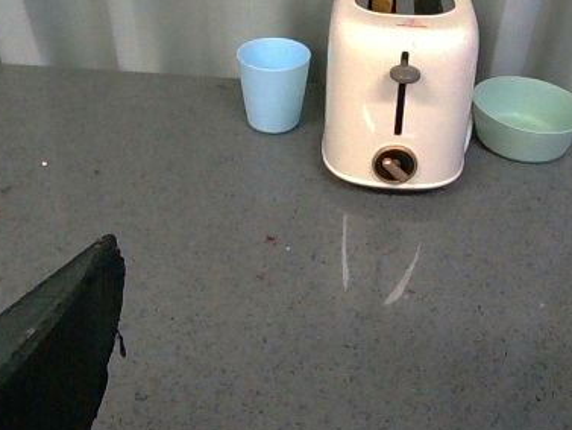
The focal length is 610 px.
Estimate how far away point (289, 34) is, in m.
0.748
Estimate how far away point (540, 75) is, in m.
0.753
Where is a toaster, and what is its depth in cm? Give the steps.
Location: (399, 64)
Endpoints: (327, 67), (474, 80)
Size in pixels = sqrt((474 - 327)^2 + (80 - 67)^2) = 148 px
True size ≈ 12.6 cm
Distance = focal length * true size / size in pixels = 610 * 12.6 / 148 = 51.9 cm
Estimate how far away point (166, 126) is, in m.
0.670
